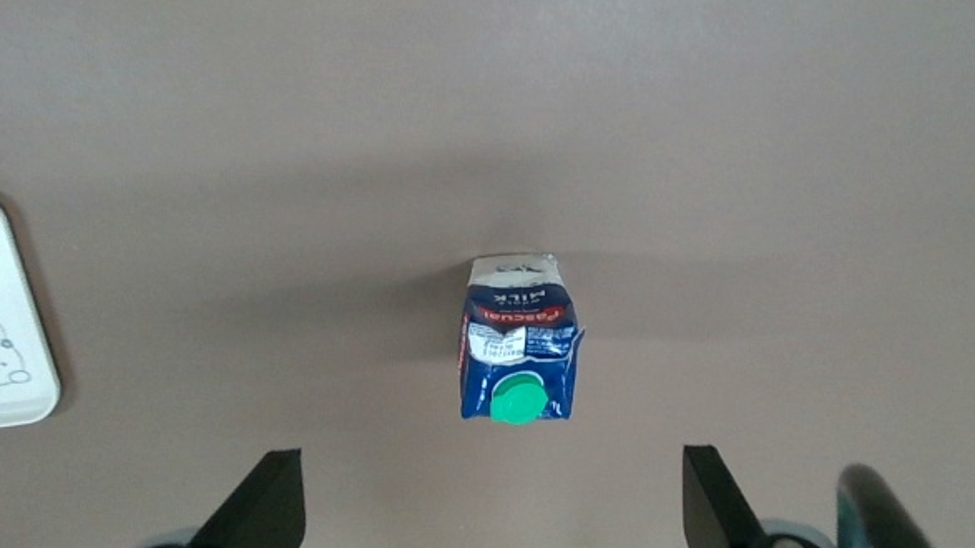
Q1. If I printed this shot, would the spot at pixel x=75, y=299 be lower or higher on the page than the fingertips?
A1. higher

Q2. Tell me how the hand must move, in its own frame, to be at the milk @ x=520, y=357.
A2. 4 millimetres to the right, 44 millimetres down, 212 millimetres forward

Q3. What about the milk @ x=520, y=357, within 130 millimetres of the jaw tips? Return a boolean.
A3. false

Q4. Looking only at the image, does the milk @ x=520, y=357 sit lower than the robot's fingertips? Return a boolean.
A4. false

